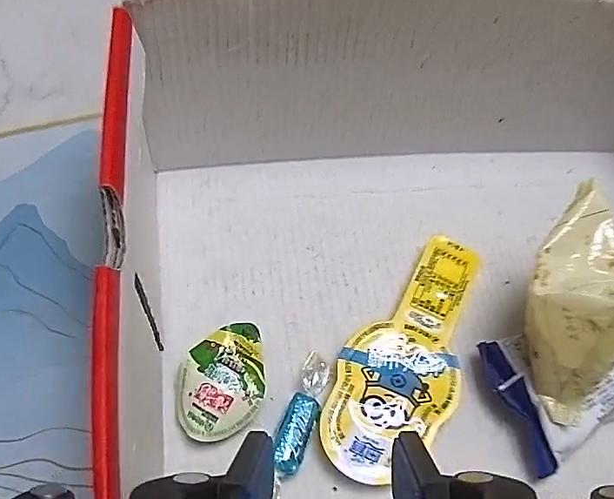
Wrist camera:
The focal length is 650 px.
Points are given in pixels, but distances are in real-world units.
Measured point to point, pixel (357, 54) and pixel (470, 352) are 0.14 m apart.
Measured point to point, pixel (80, 439) and pixel (470, 356) are 0.18 m apart.
Measured point to point, pixel (256, 138) and pixel (73, 320) are 0.12 m apart.
